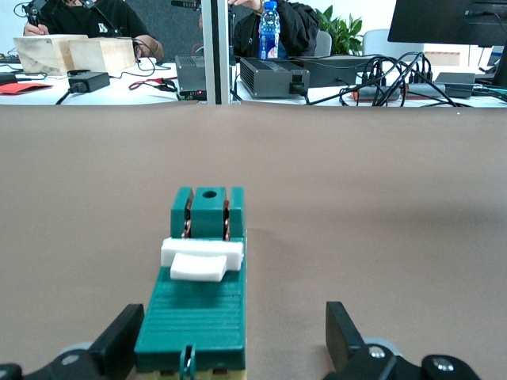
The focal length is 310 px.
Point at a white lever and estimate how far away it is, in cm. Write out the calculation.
Position in the image: (202, 260)
Edge pixels: (161, 257), (241, 263)
Size in pixels = sqrt((241 - 161)^2 + (263 - 257)^2) = 80 px
Real size: about 3.7 cm
Distance = focal length * real size / size in pixels = 310 * 3.7 / 80 = 14.3 cm
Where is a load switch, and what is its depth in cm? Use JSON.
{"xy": [199, 309], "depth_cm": 13.0}
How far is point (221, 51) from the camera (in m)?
0.489
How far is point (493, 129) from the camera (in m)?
0.463
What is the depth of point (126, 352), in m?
0.129
